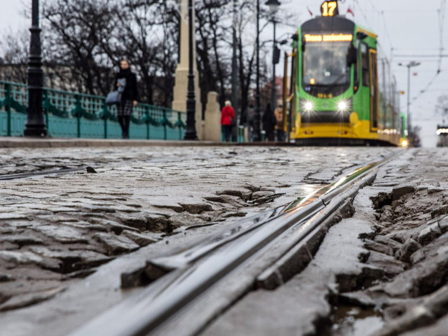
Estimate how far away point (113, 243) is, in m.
2.385
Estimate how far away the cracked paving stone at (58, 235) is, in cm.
244.1
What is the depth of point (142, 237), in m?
2.508
